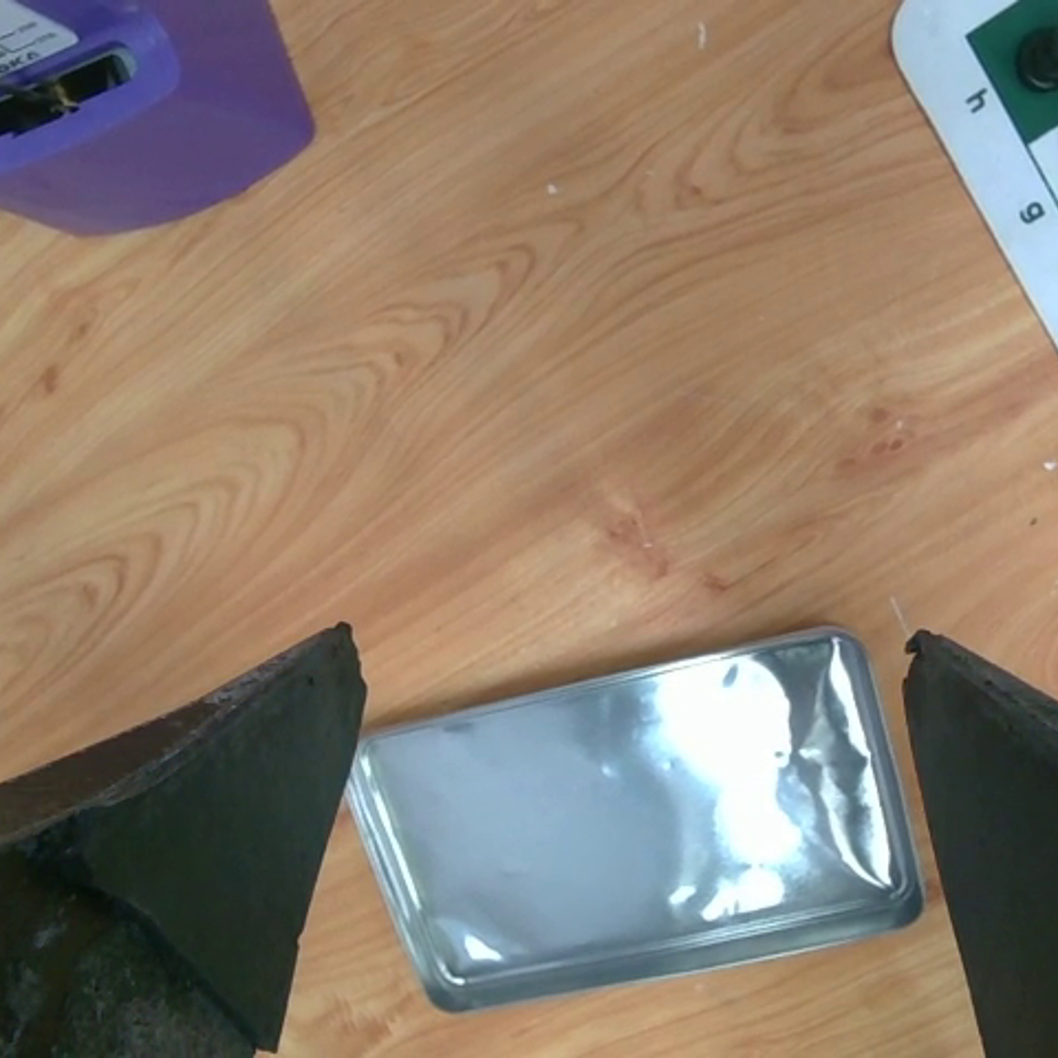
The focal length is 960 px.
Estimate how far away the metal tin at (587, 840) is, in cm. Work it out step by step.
True size ≈ 19.6 cm
Opposite edges: (383, 887), (894, 770)
Size in pixels = √((894 − 383)² + (887 − 770)²) = 524 px
Distance from the camera = focal length × true size / size in pixels = 960 × 19.6 / 524 = 35.9 cm
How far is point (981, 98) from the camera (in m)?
0.286
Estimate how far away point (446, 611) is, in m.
0.339
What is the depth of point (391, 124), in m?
0.301
